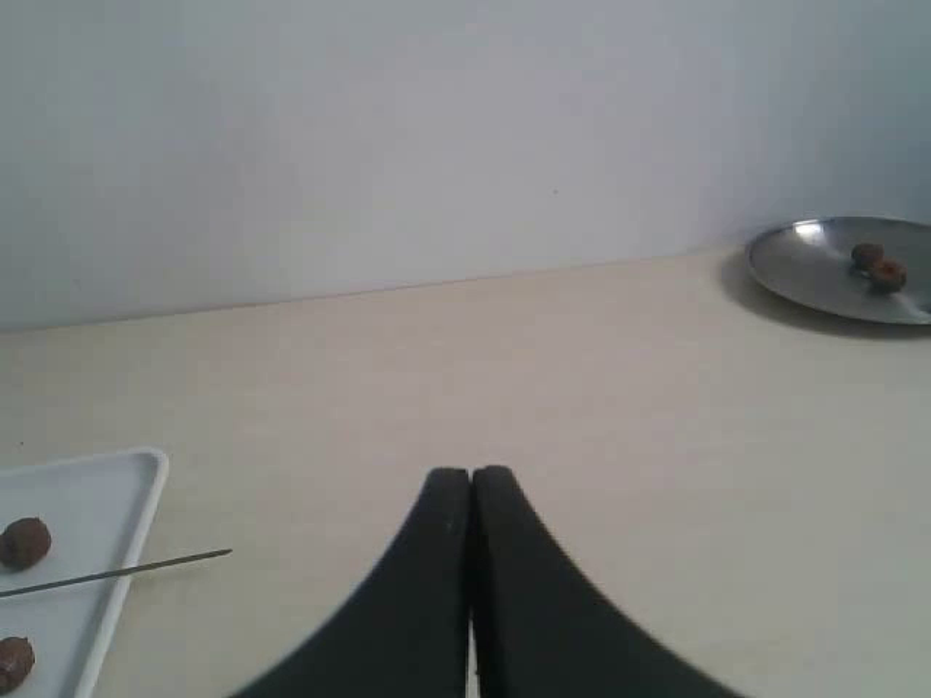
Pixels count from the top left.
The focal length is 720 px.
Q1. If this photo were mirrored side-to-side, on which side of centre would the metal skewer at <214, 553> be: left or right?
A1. right

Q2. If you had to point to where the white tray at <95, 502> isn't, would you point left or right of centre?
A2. right

